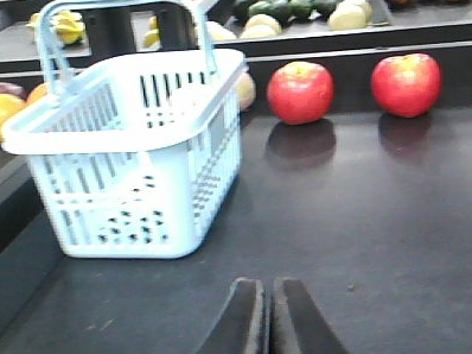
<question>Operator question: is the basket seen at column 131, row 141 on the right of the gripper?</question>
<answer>No.</answer>
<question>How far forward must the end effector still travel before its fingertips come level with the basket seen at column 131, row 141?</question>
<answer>Approximately 38.9 cm.</answer>
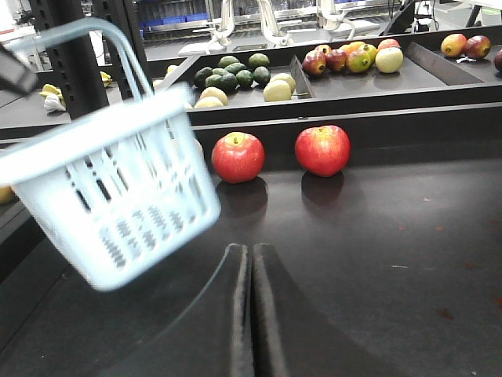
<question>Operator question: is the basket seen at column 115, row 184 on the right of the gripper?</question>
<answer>No.</answer>
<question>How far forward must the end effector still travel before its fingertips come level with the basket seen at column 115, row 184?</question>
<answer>Approximately 25.7 cm.</answer>
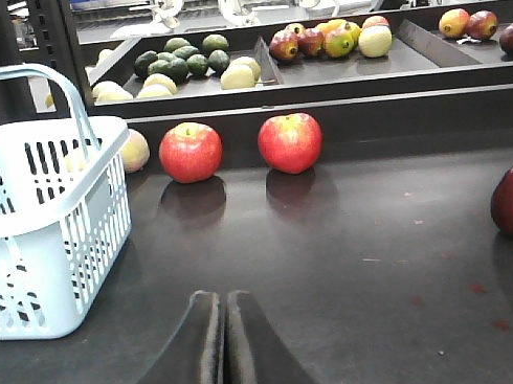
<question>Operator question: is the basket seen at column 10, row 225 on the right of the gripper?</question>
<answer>No.</answer>
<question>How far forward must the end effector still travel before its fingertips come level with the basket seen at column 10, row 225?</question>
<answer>Approximately 29.2 cm.</answer>
